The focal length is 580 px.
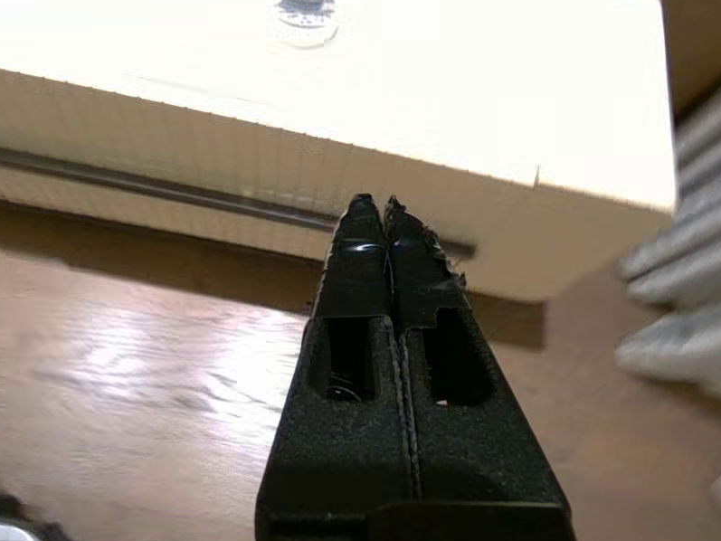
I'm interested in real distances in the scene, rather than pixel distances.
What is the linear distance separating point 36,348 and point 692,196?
972mm

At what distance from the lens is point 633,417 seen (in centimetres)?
89.6

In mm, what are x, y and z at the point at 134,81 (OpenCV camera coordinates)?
(-198, -165, 492)

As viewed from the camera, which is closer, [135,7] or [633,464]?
[135,7]

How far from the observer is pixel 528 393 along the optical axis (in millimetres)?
881

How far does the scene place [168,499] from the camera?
2.529ft

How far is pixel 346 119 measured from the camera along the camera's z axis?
0.511 meters

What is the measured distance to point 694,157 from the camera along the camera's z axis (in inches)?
34.70

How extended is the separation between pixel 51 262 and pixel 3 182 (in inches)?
7.26

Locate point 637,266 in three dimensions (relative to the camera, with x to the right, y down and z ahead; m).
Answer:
(0.438, -0.007, 0.952)

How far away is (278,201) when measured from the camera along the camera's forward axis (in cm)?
64.5

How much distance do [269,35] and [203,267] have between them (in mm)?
450

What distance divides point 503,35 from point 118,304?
2.093 ft

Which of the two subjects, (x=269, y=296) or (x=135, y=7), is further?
(x=269, y=296)

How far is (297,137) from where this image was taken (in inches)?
20.52

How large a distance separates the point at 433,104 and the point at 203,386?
525 millimetres

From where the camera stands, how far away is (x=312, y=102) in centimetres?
51.1

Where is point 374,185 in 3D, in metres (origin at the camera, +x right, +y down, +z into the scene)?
(0.013, -0.084, 0.579)

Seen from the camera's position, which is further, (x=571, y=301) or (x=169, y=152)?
(x=571, y=301)

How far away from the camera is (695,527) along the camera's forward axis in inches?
33.82

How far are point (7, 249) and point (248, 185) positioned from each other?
0.479 meters
